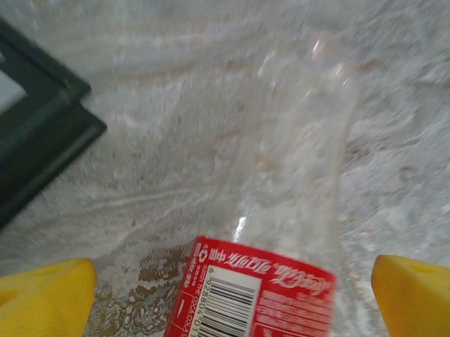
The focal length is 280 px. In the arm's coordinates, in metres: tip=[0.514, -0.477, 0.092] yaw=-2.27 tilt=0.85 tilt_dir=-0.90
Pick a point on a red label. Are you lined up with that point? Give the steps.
Red label: pixel (241, 291)
Going straight down, the gripper lands at: (232, 272)
Gap right in the picture ~ 0.002 m
Gap up in the picture ~ -0.006 m
Picture right, in the arm's axes = (cos(yaw), sin(yaw)) = (cos(-2.27), sin(-2.27)) = (-0.644, -0.765)
Picture up, in the arm's axes = (-sin(yaw), cos(yaw)) = (0.765, -0.644)
Move = gap right * picture right + gap up * picture up = 0.002 * (-0.644, -0.765) + (-0.006) * (0.765, -0.644) = (-0.006, 0.002) m
New position = tip + move = (0.514, -0.477) + (-0.006, 0.002) = (0.508, -0.475) m
Length of the move = sqrt((-0.006)**2 + 0.002**2) = 0.006 m
Lined up (within 0.02 m)? 0.006 < 0.02, so yes
